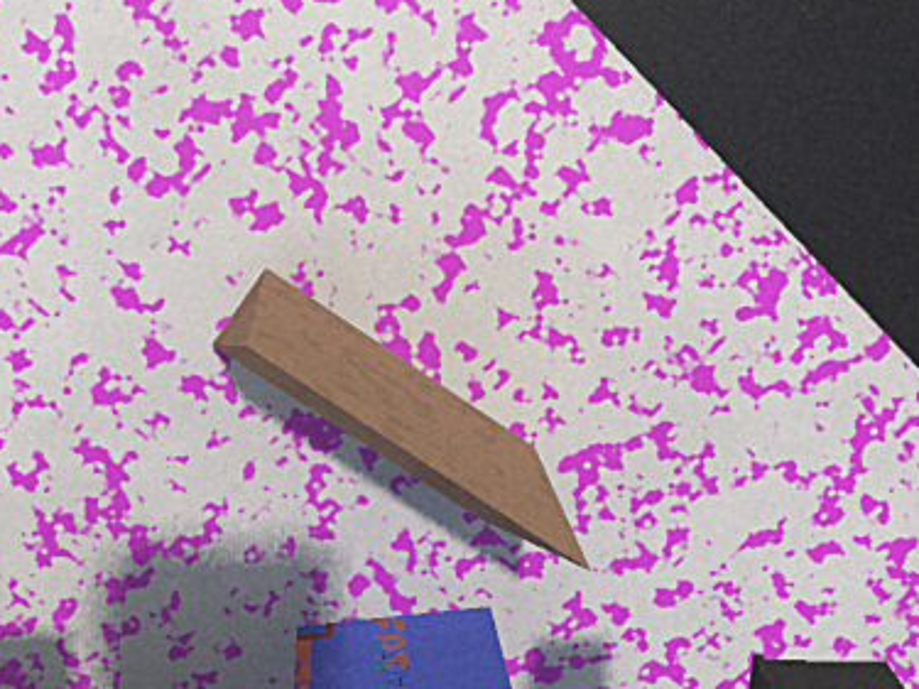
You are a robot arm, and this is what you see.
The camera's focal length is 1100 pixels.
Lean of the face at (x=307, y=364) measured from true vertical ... 0°
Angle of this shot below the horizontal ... 71°
